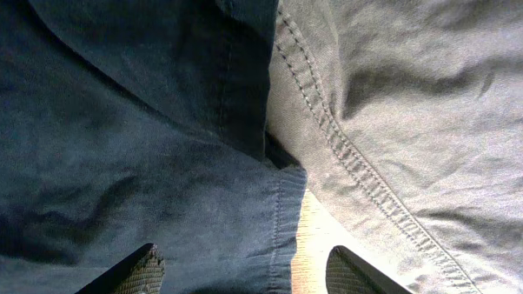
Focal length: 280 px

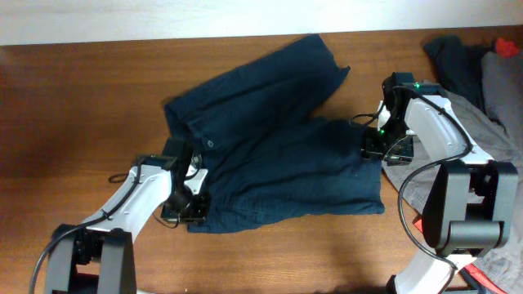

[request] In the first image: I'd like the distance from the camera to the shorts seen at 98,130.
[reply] 13.1 cm
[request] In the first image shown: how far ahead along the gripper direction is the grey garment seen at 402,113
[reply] 3.5 cm
